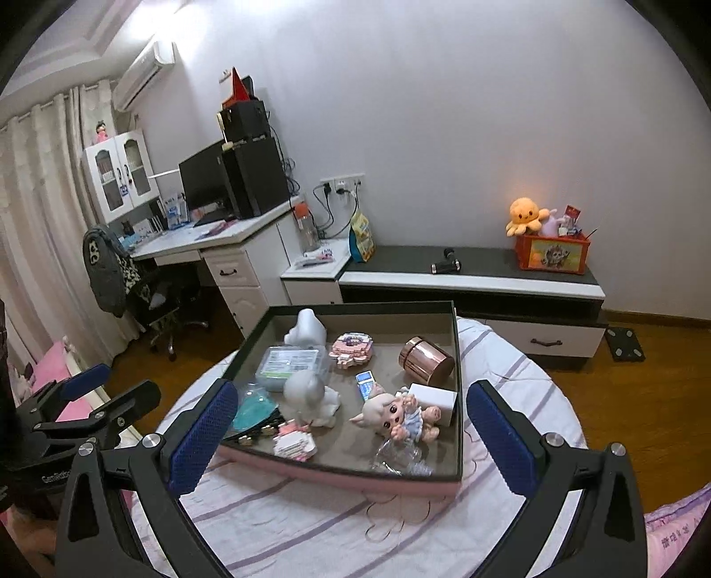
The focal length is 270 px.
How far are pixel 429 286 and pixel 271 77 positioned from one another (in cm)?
133.5

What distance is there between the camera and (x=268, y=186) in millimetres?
1212

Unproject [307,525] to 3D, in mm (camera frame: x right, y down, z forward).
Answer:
(-41, 209, 196)

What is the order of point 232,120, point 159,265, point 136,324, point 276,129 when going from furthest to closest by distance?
1. point 136,324
2. point 159,265
3. point 276,129
4. point 232,120

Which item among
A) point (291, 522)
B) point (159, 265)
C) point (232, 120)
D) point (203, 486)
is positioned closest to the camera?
point (291, 522)

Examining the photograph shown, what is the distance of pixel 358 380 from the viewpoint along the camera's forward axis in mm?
316

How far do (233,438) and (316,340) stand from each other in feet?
0.560

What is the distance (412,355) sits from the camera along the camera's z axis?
301 millimetres

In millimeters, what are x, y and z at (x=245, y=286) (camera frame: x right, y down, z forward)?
(-483, -82, 1195)

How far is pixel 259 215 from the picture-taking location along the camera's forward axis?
119.6 cm

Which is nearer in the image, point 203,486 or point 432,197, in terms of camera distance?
point 203,486

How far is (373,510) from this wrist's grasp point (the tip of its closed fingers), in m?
0.171

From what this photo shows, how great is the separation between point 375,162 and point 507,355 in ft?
3.743

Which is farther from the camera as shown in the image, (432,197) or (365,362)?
(432,197)

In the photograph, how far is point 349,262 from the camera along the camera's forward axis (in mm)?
1323

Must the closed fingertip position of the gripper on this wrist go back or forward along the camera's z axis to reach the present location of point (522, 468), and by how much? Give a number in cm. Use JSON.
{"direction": "back", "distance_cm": 7.1}

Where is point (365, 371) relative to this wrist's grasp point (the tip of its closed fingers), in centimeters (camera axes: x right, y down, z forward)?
(1.7, 4.4, 19.6)

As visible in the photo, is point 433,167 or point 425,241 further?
point 425,241

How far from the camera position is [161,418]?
1190 mm

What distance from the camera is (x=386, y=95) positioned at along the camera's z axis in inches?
37.55

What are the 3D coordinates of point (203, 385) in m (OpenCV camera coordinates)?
(-0.233, 0.128, 0.377)

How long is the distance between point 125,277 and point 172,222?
74.1 cm

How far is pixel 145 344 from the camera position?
6.054 feet

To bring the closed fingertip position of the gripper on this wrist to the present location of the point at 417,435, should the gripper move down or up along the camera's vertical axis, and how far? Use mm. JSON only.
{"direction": "down", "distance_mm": 84}

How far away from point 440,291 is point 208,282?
80.40 inches

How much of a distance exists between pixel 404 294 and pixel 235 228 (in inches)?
31.26

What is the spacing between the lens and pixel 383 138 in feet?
3.576
